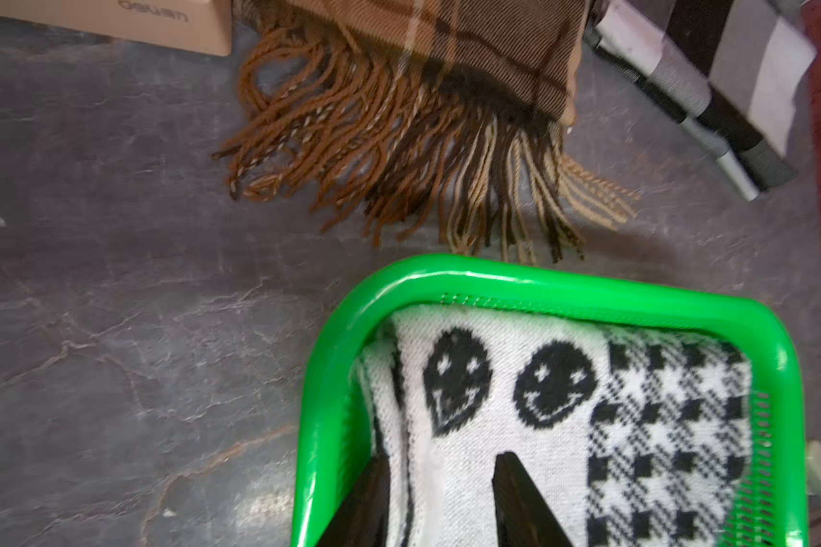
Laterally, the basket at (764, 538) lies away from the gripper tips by 0.259 metres right.
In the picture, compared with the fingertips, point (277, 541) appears lower.
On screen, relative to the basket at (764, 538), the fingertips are higher.
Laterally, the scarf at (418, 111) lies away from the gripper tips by 0.020 metres left.
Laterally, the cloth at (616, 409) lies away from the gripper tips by 0.123 metres right.
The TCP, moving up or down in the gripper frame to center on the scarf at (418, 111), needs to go 0.088 metres up.
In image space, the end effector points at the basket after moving down.
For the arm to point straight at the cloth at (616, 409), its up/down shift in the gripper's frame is 0.088 metres down.
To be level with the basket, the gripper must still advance 0.082 metres.
